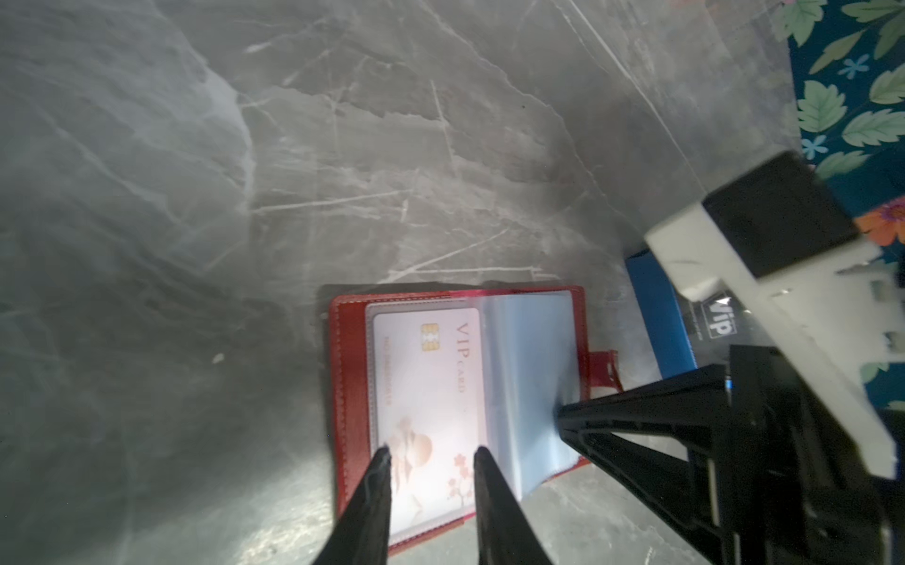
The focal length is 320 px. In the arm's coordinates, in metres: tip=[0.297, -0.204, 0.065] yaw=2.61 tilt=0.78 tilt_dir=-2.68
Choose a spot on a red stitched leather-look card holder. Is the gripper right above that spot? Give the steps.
Red stitched leather-look card holder: pixel (349, 391)
Spot straight below the gripper: (387, 422)
Error right in the picture ≈ -0.017 m
Error up in the picture ≈ 0.013 m
Picture right, in the arm's axes = (cos(yaw), sin(yaw)) = (cos(2.61), sin(2.61)) = (-0.862, 0.507)
Picture up, in the arm's axes = (-sin(yaw), cos(yaw)) = (-0.507, -0.862)
Move = error right × picture right + error up × picture up = -0.017 × (-0.862, 0.507) + 0.013 × (-0.507, -0.862) = (0.008, -0.020) m
Target = tip + move = (0.297, -0.204) + (0.008, -0.020) = (0.305, -0.224) m
Length of the move = √(0.008² + (-0.020)²) = 0.022 m
Lined up (within 0.02 m)? 0.022 ≥ 0.02, so no
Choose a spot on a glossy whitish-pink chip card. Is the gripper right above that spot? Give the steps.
Glossy whitish-pink chip card: pixel (425, 382)
Spot straight below the gripper: (387, 422)
Error right in the picture ≈ 0.018 m
Error up in the picture ≈ 0.015 m
Picture right, in the arm's axes = (cos(yaw), sin(yaw)) = (cos(2.61), sin(2.61)) = (-0.862, 0.507)
Picture up, in the arm's axes = (-sin(yaw), cos(yaw)) = (-0.507, -0.862)
Move = error right × picture right + error up × picture up = 0.018 × (-0.862, 0.507) + 0.015 × (-0.507, -0.862) = (-0.023, -0.004) m
Target = tip + move = (0.297, -0.204) + (-0.023, -0.004) = (0.274, -0.208) m
Length of the move = √((-0.023)² + (-0.004)²) = 0.023 m
Lined up (within 0.02 m)? 0.023 ≥ 0.02, so no
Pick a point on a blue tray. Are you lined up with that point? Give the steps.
Blue tray: pixel (658, 314)
Spot straight below the gripper: (387, 422)
Error right in the picture ≈ 0.201 m
Error up in the picture ≈ 0.050 m
Picture right, in the arm's axes = (cos(yaw), sin(yaw)) = (cos(2.61), sin(2.61)) = (-0.862, 0.507)
Picture up, in the arm's axes = (-sin(yaw), cos(yaw)) = (-0.507, -0.862)
Move = error right × picture right + error up × picture up = 0.201 × (-0.862, 0.507) + 0.050 × (-0.507, -0.862) = (-0.199, 0.059) m
Target = tip + move = (0.297, -0.204) + (-0.199, 0.059) = (0.098, -0.145) m
Length of the move = √((-0.199)² + 0.059²) = 0.208 m
Lined up (within 0.02 m)? 0.208 ≥ 0.02, so no
